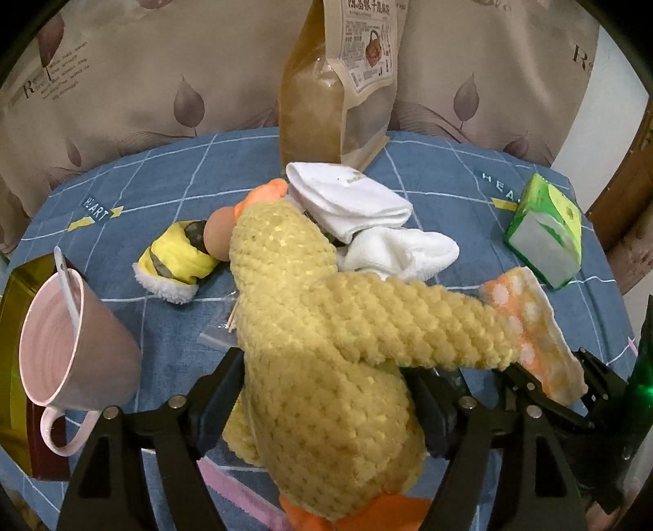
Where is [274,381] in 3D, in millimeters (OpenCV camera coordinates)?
(-18, 38, 89)

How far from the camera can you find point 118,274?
0.640ft

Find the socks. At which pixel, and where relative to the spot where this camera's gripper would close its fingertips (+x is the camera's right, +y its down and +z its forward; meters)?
[367, 208], offset (0.030, -0.081, 0.023)

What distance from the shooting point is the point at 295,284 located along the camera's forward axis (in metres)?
0.108

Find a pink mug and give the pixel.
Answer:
[78, 343]

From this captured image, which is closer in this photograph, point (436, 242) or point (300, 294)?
point (300, 294)

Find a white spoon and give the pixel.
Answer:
[67,282]

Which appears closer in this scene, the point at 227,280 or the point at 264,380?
the point at 264,380

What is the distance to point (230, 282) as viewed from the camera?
0.194m

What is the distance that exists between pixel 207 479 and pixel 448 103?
54.2cm

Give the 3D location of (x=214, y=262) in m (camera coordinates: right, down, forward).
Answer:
(-0.085, -0.015, 0.187)

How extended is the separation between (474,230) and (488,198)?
0.084 meters

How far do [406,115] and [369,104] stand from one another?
0.177 meters

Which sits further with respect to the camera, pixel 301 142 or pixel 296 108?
pixel 301 142

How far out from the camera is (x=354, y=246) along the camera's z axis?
0.147 metres

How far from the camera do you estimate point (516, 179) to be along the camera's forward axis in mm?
305

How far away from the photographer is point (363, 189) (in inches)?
6.64

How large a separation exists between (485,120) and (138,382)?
593 millimetres

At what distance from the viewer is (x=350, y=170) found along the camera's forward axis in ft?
0.621

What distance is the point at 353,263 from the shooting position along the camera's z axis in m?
0.145

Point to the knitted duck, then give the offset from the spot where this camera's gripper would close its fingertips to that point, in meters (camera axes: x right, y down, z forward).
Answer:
(310,311), offset (-0.004, -0.023, -0.033)
